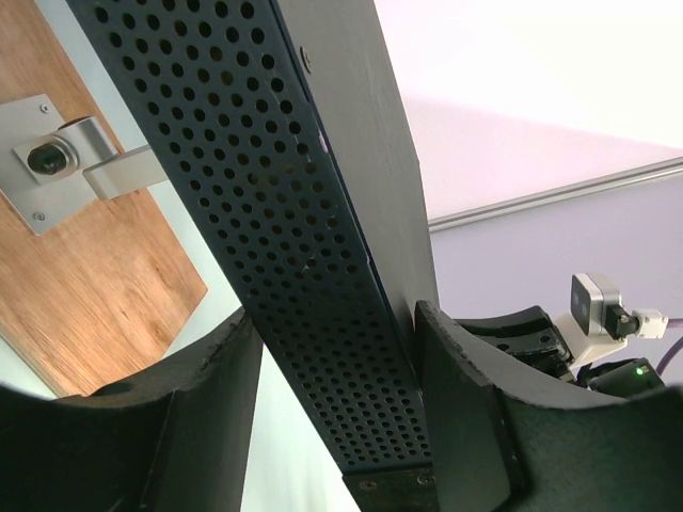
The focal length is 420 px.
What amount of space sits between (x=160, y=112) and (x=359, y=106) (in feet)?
0.243

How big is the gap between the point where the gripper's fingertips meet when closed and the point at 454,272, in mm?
973

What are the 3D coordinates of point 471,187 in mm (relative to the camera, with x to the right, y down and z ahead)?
(315, -181, 1042)

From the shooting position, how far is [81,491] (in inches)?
1.97

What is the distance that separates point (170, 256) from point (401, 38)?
0.644 metres

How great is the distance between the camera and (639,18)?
2.590ft

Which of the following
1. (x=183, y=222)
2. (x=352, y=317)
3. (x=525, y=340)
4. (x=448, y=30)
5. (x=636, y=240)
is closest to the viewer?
(x=352, y=317)

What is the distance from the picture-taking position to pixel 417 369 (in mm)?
130

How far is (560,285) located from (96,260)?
37.84 inches

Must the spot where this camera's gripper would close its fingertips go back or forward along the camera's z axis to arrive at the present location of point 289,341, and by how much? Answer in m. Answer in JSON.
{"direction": "back", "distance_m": 0.029}

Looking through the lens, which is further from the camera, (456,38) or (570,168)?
(570,168)

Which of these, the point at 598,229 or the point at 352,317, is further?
the point at 598,229

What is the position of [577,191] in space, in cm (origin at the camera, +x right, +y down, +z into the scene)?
(57.1, -16.7, 101.6)

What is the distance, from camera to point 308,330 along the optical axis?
11.6cm

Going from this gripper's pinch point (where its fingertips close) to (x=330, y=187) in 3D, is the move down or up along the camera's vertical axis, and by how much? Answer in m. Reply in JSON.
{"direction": "up", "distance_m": 0.034}

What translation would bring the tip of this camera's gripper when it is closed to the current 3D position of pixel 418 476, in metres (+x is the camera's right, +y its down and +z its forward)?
(0.029, 0.061, 0.001)

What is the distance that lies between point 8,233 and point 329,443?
30.6cm

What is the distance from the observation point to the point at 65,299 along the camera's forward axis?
1.122 ft

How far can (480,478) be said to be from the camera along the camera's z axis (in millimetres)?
77

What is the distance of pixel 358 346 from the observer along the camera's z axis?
4.66 inches

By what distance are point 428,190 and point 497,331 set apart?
0.726 meters

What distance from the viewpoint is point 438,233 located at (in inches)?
44.28

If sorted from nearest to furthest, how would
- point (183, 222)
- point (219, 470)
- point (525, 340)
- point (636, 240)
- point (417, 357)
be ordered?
point (219, 470) → point (417, 357) → point (525, 340) → point (183, 222) → point (636, 240)

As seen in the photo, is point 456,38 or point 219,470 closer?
point 219,470

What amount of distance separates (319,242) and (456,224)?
104.6cm

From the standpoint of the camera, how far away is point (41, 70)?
37.0 centimetres

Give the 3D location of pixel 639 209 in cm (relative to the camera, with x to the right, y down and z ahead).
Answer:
(70.4, -11.9, 98.6)
